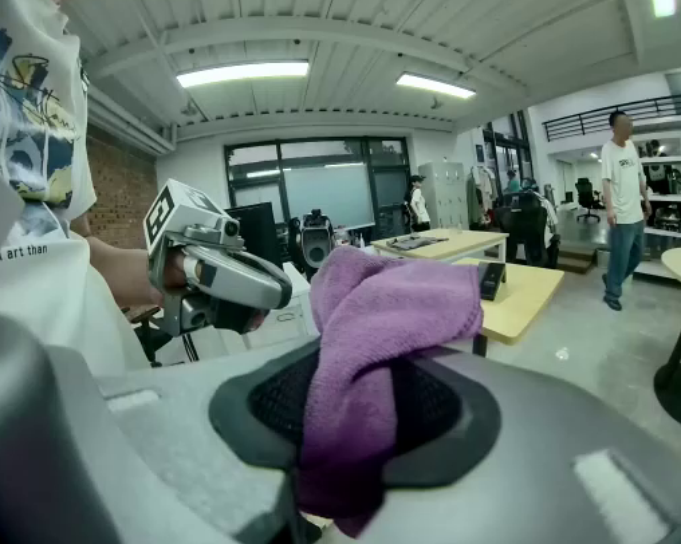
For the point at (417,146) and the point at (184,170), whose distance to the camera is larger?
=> The point at (417,146)
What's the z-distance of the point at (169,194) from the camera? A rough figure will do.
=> 15 centimetres
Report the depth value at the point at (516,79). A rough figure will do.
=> 150 centimetres
